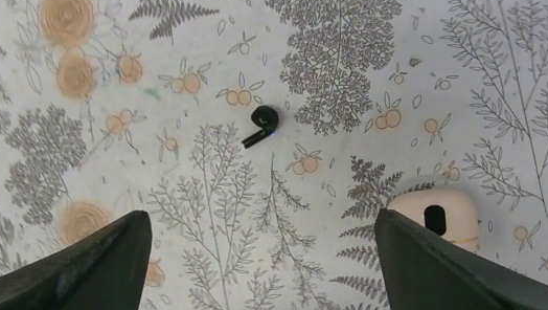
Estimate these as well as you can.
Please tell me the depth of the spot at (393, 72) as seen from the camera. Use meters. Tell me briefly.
0.288 metres or so.
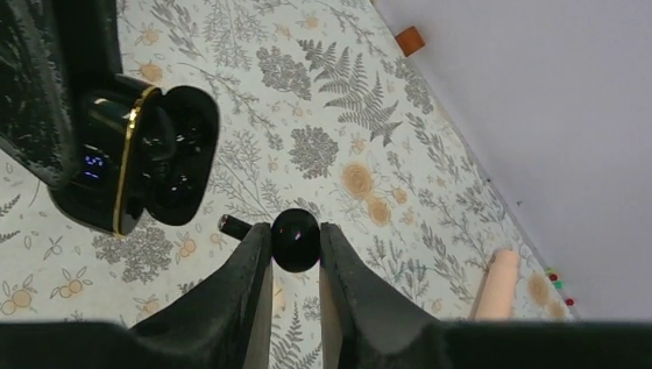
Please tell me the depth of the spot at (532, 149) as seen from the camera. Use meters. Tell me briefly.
0.631 metres or so.
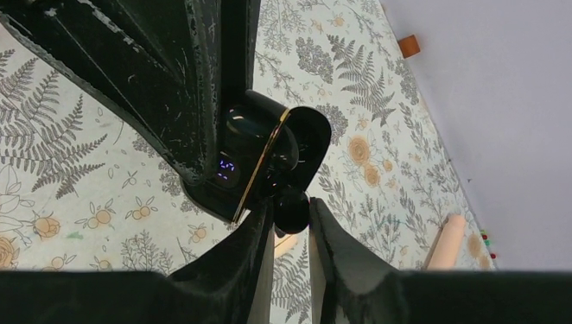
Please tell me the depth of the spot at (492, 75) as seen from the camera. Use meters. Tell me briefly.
0.546 metres or so.
